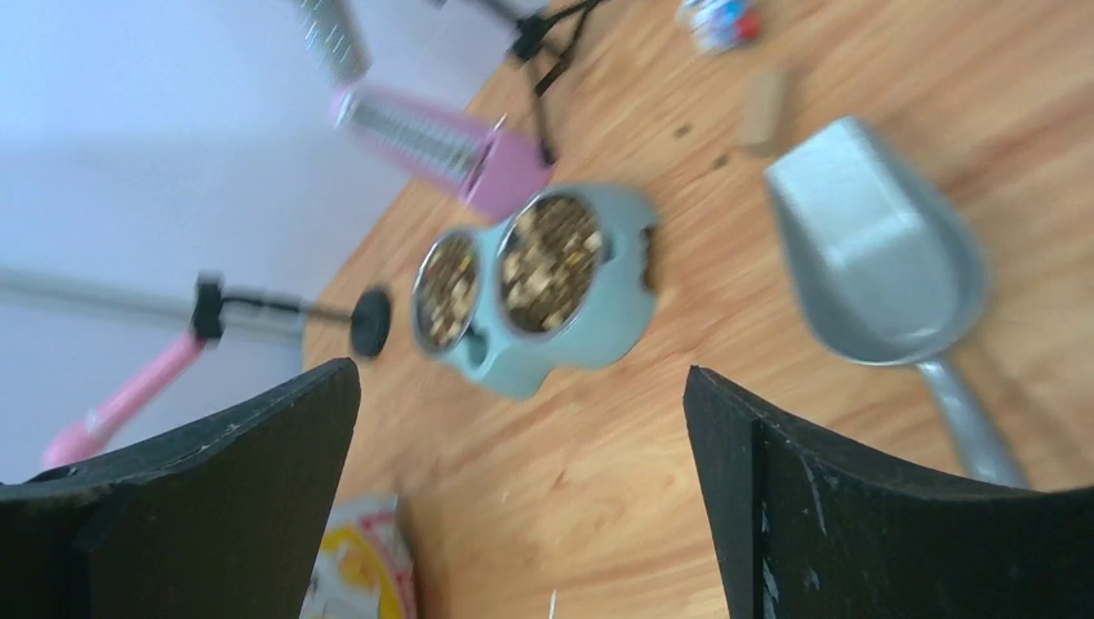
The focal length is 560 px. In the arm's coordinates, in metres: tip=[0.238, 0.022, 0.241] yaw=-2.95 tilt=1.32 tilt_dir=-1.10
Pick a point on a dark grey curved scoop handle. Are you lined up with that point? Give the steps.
Dark grey curved scoop handle: pixel (990, 463)
Where the gripper would land if it went straight down: (855, 430)
Offset right in the image ≈ 0.062 m
Offset up in the image ≈ -0.020 m
Image right, in the arm's axes = (cos(yaw), sin(yaw)) = (cos(-2.95), sin(-2.95)) = (-0.982, -0.190)
Image up, in the arm's axes = (-sin(yaw), cos(yaw)) = (0.190, -0.982)
Move = offset right × image right + offset up × image up = 0.062 × (-0.982, -0.190) + (-0.020) × (0.190, -0.982) = (-0.065, 0.008) m
New position = tip + move = (0.238, 0.022) + (-0.065, 0.008) = (0.173, 0.030) m
Distance to move = √((-0.065)² + 0.008²) = 0.065 m
Lined up (within 0.02 m)? 0.065 ≥ 0.02, so no
